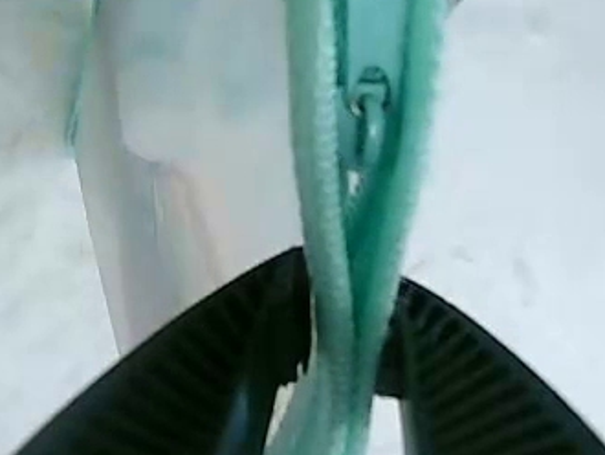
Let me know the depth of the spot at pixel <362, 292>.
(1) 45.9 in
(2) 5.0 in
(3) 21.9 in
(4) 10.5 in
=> 2
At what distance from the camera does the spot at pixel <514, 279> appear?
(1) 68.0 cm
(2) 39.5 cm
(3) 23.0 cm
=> 2
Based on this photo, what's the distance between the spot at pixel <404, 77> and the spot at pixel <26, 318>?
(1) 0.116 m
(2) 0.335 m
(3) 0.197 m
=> 3
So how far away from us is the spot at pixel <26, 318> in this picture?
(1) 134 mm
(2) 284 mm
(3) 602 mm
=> 2
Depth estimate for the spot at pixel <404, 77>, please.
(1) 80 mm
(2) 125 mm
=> 2
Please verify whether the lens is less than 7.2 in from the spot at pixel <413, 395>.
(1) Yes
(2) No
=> 1
